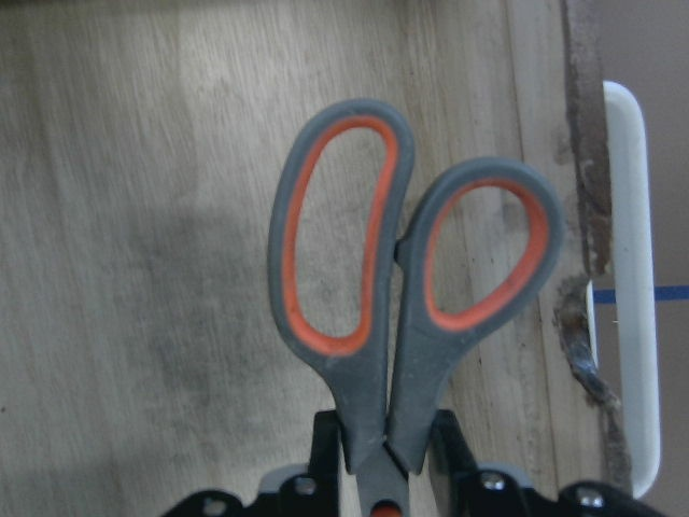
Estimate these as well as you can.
From the look of it, the spot at pixel (89, 461) is 19.9 cm from the camera.
Measured point to point, the spot at pixel (290, 305) and the spot at pixel (343, 359) are 2.1 cm apart.
The spot at pixel (206, 310) has a depth from the camera of 19.9 cm.
Between the spot at pixel (343, 359) and the spot at pixel (207, 154), the greater distance from the camera belongs to the spot at pixel (207, 154).
Relative to the camera, the spot at pixel (627, 52) is deeper than the spot at pixel (187, 425) by 11.0 cm.
The spot at pixel (290, 305) is at a depth of 13.8 cm.
